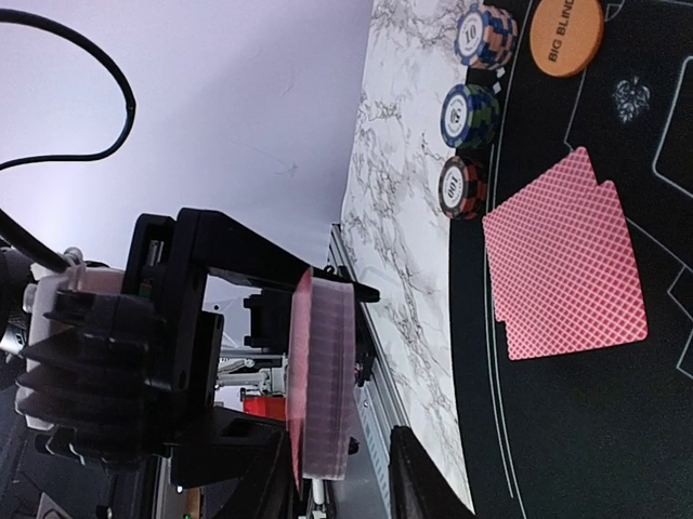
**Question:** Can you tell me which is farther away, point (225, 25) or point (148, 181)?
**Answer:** point (148, 181)

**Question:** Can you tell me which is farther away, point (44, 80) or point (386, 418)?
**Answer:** point (44, 80)

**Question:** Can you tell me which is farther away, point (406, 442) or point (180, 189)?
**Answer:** point (180, 189)

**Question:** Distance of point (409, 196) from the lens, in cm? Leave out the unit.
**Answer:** 33.4

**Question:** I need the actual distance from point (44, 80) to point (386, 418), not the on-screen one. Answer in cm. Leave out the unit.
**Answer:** 72.1

